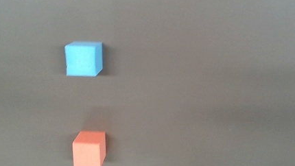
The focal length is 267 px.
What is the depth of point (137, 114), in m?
0.62
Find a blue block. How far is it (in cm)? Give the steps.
Location: (84, 59)
Edges: (65, 59), (102, 59)
Size in the image = 102 - 65 = 37 px
Physical size ~ 7.5 cm
Distance from the camera = focal length * physical size / size in the image = 267 * 7.5 / 37 = 54.1 cm
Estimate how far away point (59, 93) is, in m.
0.61
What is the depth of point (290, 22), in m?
0.55
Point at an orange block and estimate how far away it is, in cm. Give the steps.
Location: (89, 149)
Edges: (72, 149), (105, 150)
Size in the image = sqrt((105 - 72)**2 + (150 - 149)**2) = 33 px
Physical size ~ 7.6 cm
Distance from the camera = focal length * physical size / size in the image = 267 * 7.6 / 33 = 61.5 cm
